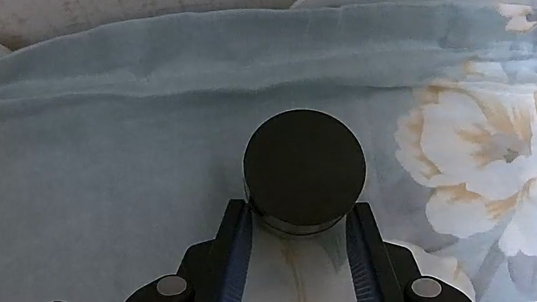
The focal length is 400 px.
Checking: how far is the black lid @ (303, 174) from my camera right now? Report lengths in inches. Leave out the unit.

4.2

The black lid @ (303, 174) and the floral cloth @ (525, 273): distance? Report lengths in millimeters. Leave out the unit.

94

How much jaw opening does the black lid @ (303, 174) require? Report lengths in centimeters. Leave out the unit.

3.3

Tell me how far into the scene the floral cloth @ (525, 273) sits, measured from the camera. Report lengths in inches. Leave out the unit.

4.8

